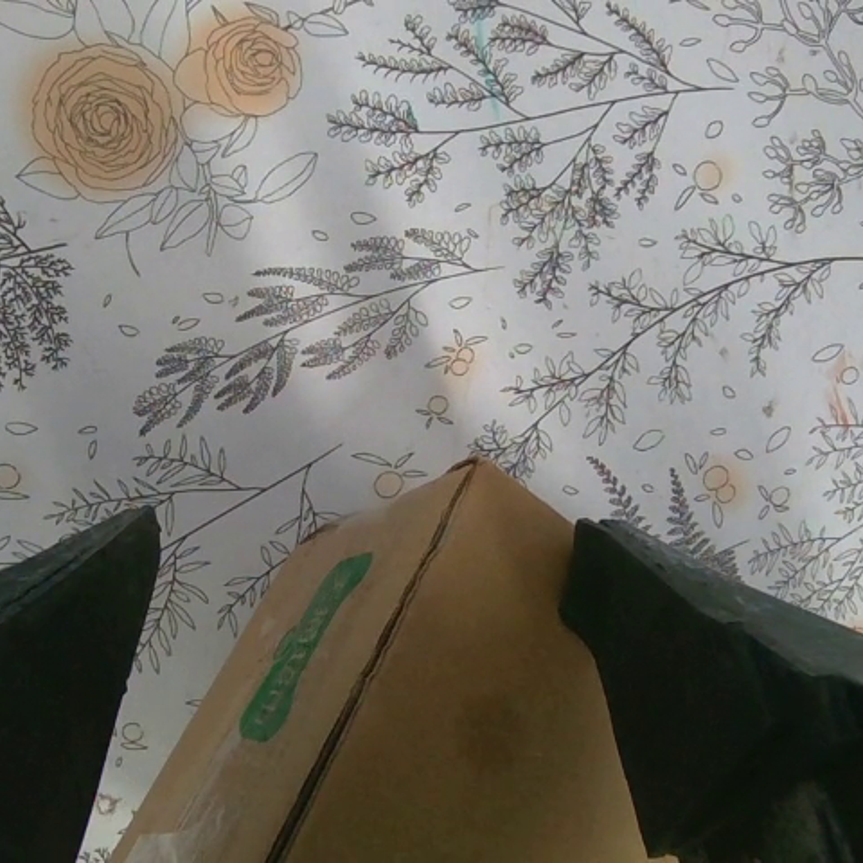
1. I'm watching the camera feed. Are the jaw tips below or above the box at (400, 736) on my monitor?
above
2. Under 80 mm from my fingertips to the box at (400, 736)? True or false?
true
